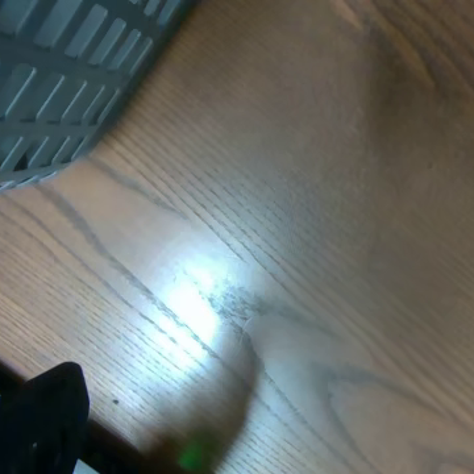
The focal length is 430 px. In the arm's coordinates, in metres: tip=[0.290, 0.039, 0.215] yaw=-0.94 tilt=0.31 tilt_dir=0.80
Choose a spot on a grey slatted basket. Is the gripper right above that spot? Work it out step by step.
Grey slatted basket: at (3, 78)
Spot straight below the gripper: (304, 237)
Offset right in the image ≈ -0.116 m
Offset up in the image ≈ 0.084 m
Image right, in the arm's axes = (cos(yaw), sin(yaw)) = (cos(-0.94), sin(-0.94)) = (0.590, -0.808)
Image up, in the arm's axes = (-sin(yaw), cos(yaw)) = (0.808, 0.590)
Move = offset right × image right + offset up × image up = -0.116 × (0.590, -0.808) + 0.084 × (0.808, 0.590) = (-0.001, 0.143) m
Target = tip + move = (0.290, 0.039) + (-0.001, 0.143) = (0.289, 0.182) m
Length of the move = √((-0.001)² + 0.143²) = 0.143 m
Lined up (within 0.02 m)? 0.143 ≥ 0.02, so no
